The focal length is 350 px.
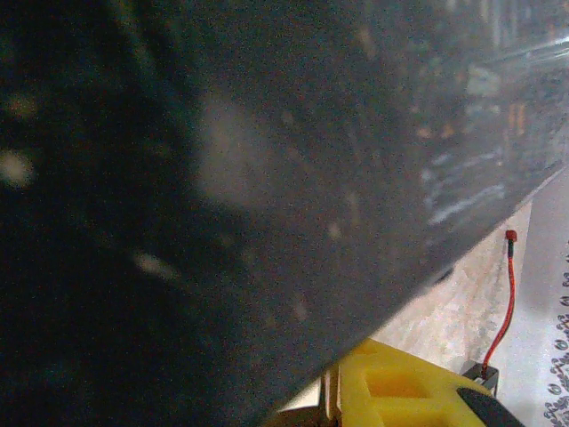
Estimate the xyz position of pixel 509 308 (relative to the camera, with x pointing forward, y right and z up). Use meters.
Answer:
(0.348, 0.233, -0.092)

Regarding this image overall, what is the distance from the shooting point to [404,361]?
7.2cm

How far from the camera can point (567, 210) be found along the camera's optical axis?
0.499m

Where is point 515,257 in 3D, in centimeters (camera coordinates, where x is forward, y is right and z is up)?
(42.7, 29.2, -5.1)

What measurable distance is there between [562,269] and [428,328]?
375 mm

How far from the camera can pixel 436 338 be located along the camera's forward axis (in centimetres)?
26.6

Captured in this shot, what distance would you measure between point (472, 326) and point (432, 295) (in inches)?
4.48

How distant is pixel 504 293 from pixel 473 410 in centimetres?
42.0

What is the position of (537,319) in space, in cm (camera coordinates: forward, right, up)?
(49.6, 37.1, -14.8)

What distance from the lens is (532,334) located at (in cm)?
49.7

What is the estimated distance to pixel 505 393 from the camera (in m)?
0.504

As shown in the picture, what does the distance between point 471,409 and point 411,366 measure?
0.015 m

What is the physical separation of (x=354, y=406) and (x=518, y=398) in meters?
0.592

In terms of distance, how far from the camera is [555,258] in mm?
497

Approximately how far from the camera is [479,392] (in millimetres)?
61

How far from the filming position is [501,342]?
1.384ft

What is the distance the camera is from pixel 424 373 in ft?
0.219
